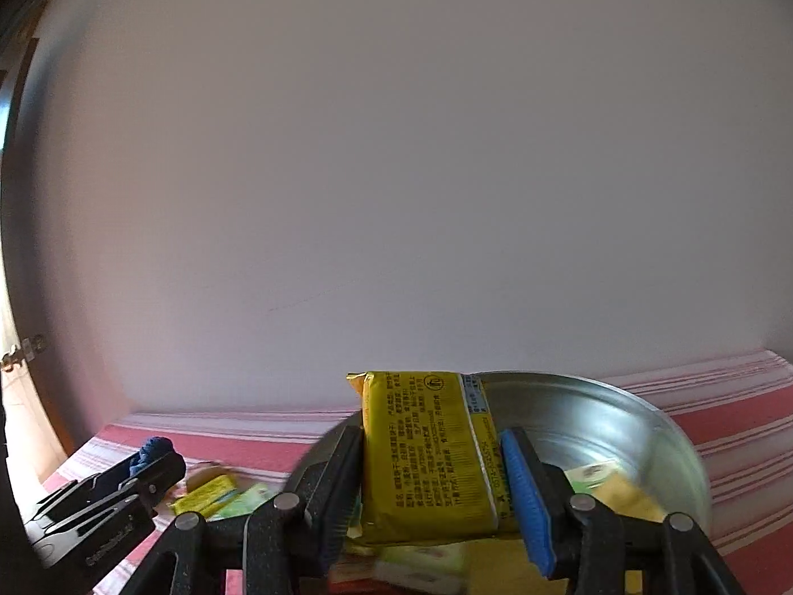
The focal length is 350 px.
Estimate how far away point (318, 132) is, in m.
0.300
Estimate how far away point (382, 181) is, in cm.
31.7
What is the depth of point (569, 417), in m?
0.261
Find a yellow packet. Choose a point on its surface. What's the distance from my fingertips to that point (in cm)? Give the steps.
Where the fingertips would meet: pixel (431, 441), depth: about 12.9 cm
Yellow packet: pixel (427, 458), depth: about 10.4 cm
Forward = object depth - fingertip depth = 10.4 - 12.9 = -2.5 cm
Right of the fingertips: about -0.1 cm
Down from the fingertips: about -0.1 cm
Straight-line distance = sqrt(forward^2 + right^2 + down^2) = sqrt((-2.5)^2 + (-0.1)^2 + (-0.1)^2) = 2.5 cm
